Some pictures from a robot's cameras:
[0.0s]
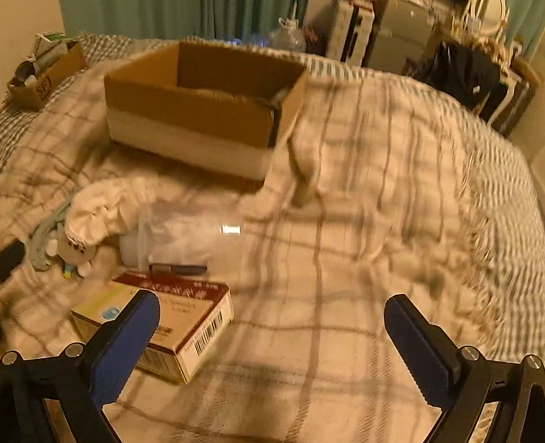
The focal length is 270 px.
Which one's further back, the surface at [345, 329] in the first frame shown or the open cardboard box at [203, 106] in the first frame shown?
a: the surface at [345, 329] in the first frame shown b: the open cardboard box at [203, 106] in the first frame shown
b
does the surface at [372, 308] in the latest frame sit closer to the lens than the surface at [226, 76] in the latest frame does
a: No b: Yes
b
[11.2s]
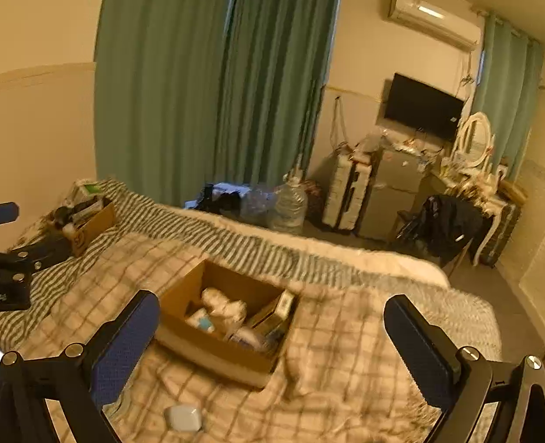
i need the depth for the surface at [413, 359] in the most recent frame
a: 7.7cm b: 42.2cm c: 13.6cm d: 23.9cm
a
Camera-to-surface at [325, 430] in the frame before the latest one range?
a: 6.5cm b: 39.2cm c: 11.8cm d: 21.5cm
c
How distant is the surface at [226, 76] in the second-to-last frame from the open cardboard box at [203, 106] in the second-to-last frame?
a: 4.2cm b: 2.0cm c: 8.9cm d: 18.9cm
d
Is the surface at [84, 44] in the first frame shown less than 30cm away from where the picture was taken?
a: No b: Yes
a
